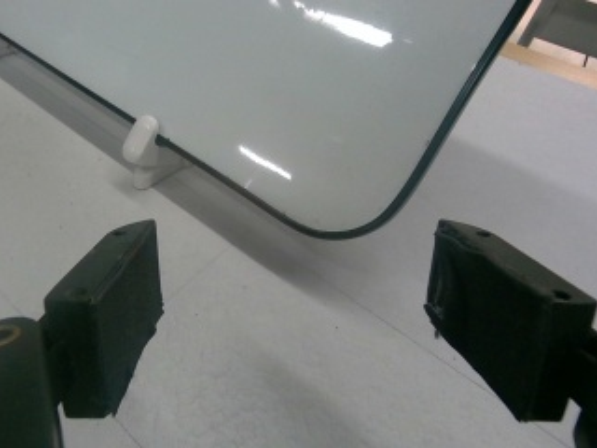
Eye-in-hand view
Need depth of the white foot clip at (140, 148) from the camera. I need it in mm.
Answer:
About 179 mm
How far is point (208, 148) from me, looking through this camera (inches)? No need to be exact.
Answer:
About 7 in
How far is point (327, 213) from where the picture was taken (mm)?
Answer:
About 157 mm
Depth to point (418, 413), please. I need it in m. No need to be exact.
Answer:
About 0.15 m
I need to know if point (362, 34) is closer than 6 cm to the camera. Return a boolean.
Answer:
False
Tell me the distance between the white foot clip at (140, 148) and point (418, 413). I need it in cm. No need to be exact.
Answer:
About 16 cm
